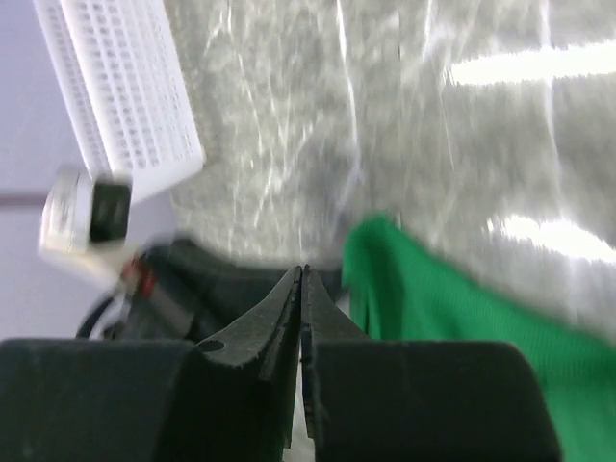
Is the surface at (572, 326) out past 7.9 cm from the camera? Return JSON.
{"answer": true}
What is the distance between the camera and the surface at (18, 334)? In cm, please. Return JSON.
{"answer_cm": 59.4}
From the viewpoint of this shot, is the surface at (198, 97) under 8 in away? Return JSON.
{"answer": false}
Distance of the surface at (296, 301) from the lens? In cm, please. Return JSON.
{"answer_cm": 10.5}
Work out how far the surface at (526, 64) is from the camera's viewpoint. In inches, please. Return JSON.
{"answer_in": 5.5}
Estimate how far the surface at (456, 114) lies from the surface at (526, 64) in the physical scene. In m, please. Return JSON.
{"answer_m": 0.034}
